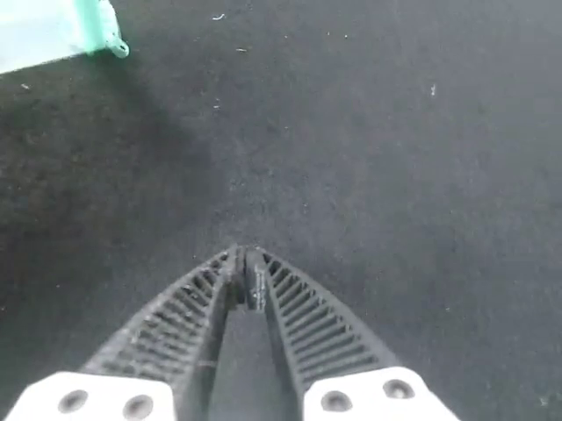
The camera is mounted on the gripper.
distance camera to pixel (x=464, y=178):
219 millimetres.
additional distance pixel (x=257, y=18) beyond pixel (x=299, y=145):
34 millimetres.
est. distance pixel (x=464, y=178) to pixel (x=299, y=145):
93 millimetres.
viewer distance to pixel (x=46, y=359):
158 millimetres.
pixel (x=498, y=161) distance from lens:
227 millimetres.
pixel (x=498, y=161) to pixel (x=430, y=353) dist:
118 millimetres.
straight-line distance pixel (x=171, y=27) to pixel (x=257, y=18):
53 millimetres.
